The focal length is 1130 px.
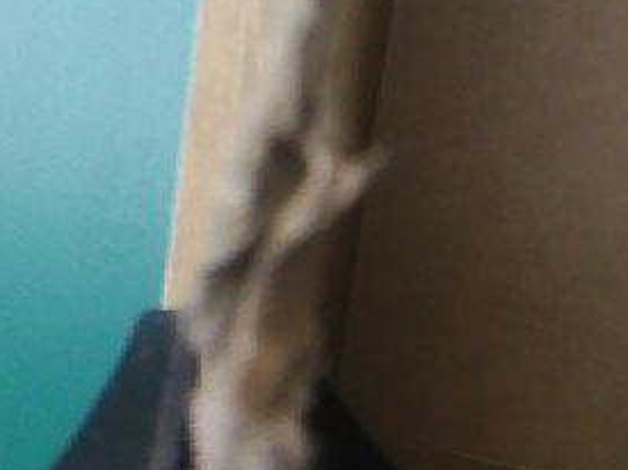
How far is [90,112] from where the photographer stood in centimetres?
36.8

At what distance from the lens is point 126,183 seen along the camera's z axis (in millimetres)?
365

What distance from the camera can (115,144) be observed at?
0.37m

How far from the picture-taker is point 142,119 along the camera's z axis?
1.188 ft

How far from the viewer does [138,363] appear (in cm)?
10.4

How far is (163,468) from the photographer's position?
0.288 feet

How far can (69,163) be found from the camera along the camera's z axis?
0.37 metres

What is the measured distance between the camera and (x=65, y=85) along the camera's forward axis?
0.37 meters
